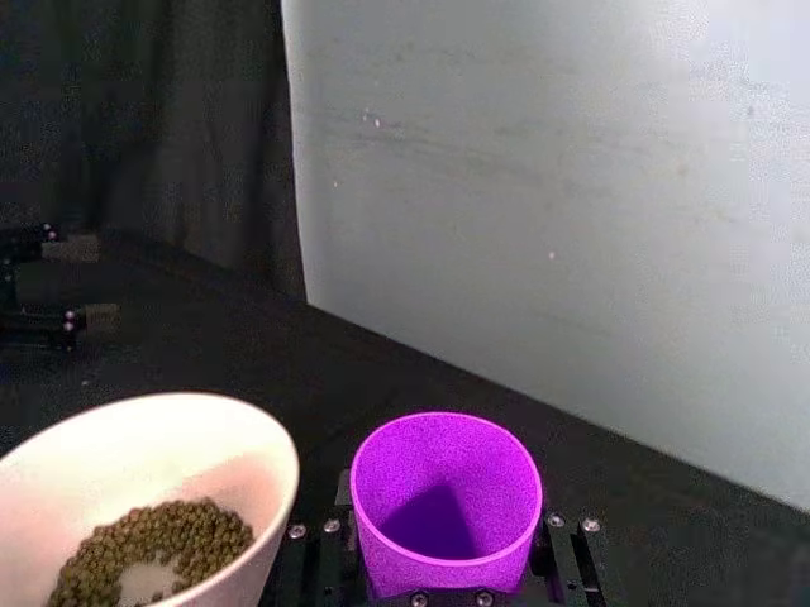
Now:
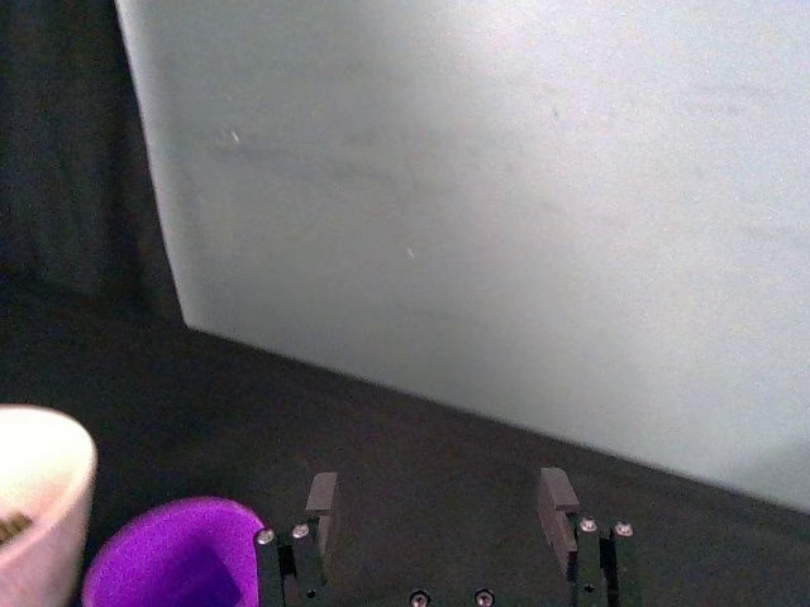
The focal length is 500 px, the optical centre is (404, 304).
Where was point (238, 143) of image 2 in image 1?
[378, 129]
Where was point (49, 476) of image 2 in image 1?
[245, 469]
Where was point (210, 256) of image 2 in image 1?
[338, 240]
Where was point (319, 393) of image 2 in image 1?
[476, 403]
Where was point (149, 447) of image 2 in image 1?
[314, 441]
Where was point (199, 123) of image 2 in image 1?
[341, 108]
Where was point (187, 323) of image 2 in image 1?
[308, 303]
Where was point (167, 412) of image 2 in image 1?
[326, 406]
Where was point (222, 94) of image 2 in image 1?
[368, 79]
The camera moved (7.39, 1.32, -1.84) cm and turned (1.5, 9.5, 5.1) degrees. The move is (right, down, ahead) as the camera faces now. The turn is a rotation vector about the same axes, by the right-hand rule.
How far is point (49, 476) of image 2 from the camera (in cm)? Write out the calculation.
Match in image 1: (245, 469)
Lens distortion: small
With the camera's turn undone = (245, 469) rotated by (-1.5, -9.5, -5.1) degrees = (163, 514)
Shift in x = 163 - 49 = 114 px
Pixels from centre = 163 - 404 = -241 px
Depth = (focal length * move right - pixels from centre * move ahead) / shift = (500 * 7.39 - (-241) * (-1.84)) / 114 = (3695 - 443.44) / 114 = 3251.56 / 114 = 28.5 cm
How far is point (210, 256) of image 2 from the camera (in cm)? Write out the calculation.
Match in image 1: (338, 240)
Lens distortion: small
With the camera's turn undone = (338, 240) rotated by (-1.5, -9.5, -5.1) degrees = (246, 261)
Shift in x = 246 - 210 = 36 px
Pixels from centre = 246 - 404 = -158 px
Depth = (focal length * move right - pixels from centre * move ahead) / shift = (500 * 7.39 - (-158) * (-1.84)) / 36 = (3695 - 290.72) / 36 = 3404.28 / 36 = 94.6 cm
